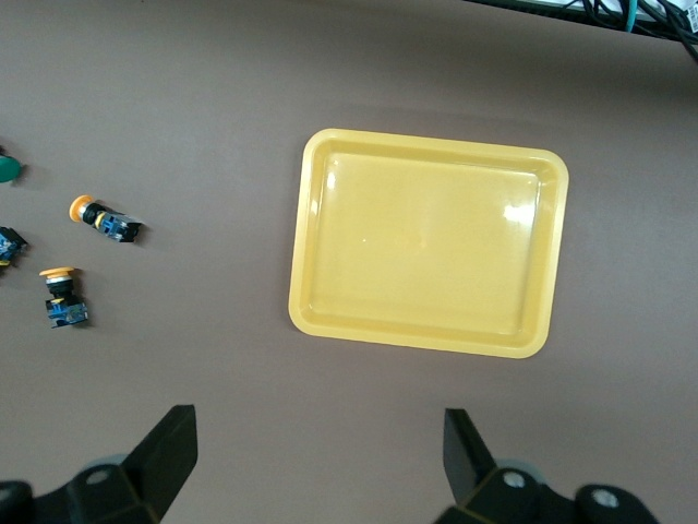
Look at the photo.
Along the camera's viewing axis, the yellow buttons is 56.0 centimetres out.
The yellow tray measures 33.5 centimetres across.
